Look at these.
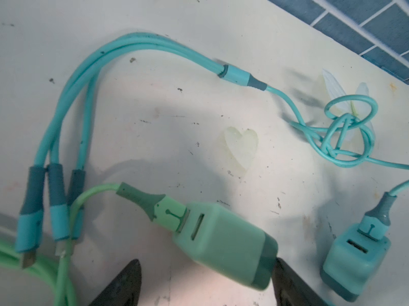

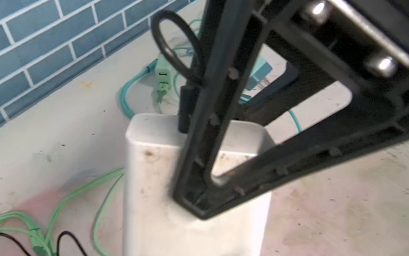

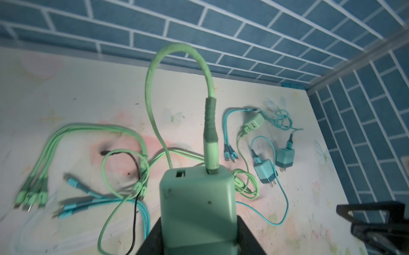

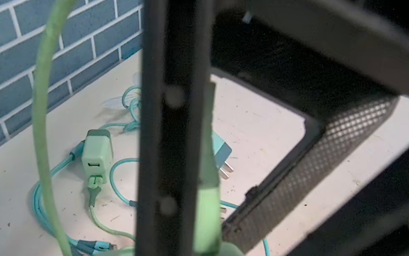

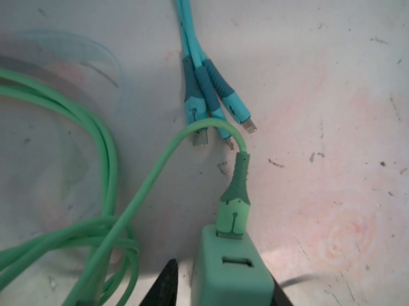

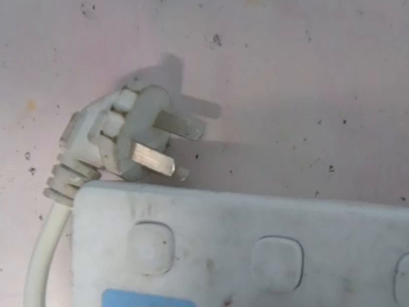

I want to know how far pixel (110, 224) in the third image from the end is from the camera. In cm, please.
34.4 cm.

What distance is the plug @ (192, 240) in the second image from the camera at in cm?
11.9 cm.

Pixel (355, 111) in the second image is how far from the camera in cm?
9.9 cm.

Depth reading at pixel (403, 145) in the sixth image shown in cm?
11.1 cm.

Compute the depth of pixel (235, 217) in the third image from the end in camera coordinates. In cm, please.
10.0 cm.

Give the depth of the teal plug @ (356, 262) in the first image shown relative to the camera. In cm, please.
11.8 cm.

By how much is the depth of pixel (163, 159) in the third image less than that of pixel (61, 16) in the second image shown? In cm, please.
19.5 cm.

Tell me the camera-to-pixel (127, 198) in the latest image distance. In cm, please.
12.0 cm.

